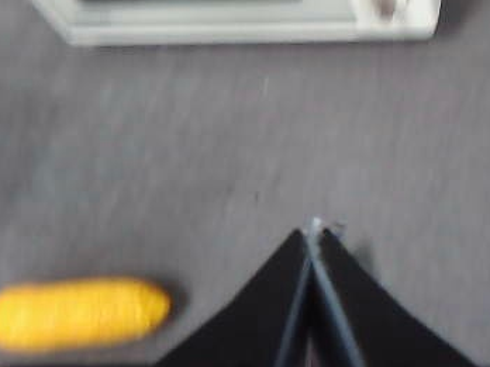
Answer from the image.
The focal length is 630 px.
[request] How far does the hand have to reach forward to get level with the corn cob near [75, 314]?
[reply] 23.8 centimetres
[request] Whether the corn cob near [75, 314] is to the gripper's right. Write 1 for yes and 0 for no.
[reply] 0
